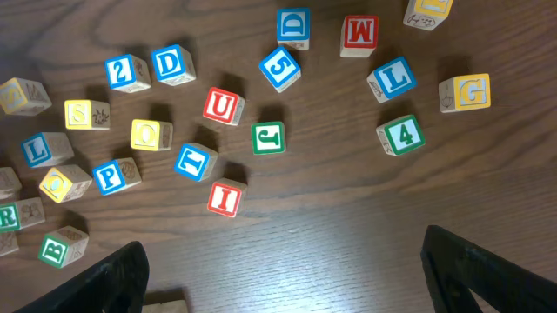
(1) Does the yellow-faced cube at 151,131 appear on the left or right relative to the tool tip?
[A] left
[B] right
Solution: [A]
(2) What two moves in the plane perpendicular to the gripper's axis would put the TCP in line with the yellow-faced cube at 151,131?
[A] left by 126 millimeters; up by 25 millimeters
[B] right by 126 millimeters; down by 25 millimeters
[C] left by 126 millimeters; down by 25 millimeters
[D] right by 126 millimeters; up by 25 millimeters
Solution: [C]
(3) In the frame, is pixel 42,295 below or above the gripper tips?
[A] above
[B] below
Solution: [B]
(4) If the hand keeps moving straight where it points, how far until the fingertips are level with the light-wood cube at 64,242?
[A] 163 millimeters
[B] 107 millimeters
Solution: [A]
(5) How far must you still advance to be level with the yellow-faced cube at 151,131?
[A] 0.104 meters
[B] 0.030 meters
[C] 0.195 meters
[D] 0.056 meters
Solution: [C]
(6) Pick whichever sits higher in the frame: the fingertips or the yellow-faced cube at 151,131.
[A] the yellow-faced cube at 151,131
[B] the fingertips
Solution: [A]
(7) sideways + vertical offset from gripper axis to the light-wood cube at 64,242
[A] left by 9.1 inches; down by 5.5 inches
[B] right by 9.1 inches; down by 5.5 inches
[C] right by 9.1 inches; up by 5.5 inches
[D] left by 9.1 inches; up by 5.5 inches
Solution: [A]
